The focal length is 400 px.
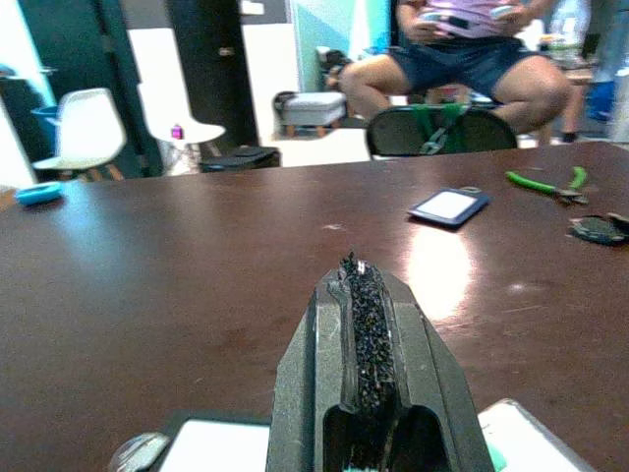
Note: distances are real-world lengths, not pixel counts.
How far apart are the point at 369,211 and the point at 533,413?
0.341m

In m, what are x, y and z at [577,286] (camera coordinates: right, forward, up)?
(0.217, 0.328, -0.046)

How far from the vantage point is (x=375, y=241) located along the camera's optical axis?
1.478ft

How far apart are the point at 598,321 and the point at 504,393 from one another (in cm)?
10.9

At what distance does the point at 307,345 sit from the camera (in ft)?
0.263

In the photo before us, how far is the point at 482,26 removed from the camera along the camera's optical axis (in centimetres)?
121.3

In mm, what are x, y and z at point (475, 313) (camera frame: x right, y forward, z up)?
(126, 313, -64)

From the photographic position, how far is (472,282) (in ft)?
1.160

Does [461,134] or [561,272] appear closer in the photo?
[561,272]

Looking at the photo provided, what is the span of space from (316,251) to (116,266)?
0.772ft

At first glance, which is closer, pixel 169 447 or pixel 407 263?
pixel 169 447

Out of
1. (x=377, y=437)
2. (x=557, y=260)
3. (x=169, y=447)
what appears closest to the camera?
(x=377, y=437)

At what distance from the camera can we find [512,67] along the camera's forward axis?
120.5cm

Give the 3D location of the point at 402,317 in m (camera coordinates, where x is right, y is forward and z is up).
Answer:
(0.019, 0.084, -0.018)

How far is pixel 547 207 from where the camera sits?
1.568 feet

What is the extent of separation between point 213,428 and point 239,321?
112mm

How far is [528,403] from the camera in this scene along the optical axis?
0.227m

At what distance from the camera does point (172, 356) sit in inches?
11.95

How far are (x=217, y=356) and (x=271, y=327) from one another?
4.8 centimetres

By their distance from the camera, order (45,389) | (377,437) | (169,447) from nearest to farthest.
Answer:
1. (377,437)
2. (169,447)
3. (45,389)

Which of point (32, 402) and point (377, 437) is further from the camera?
point (32, 402)

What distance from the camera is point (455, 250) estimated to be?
413mm

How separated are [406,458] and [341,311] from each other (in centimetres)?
3.0
